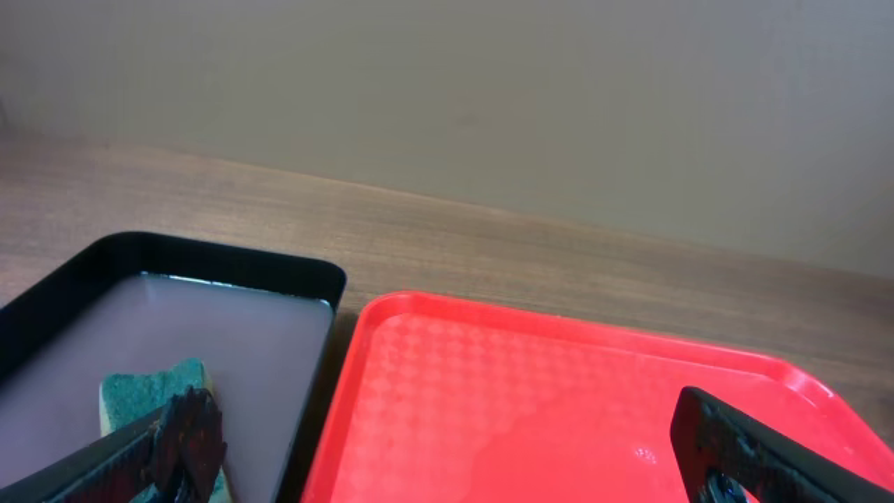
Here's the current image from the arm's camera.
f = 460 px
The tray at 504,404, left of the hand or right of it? Easy: right.
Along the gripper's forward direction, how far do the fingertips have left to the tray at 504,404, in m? 0.172 meters along the approach axis.
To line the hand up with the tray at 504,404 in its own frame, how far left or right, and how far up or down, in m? Go 0.041 meters right and 0.167 meters down.
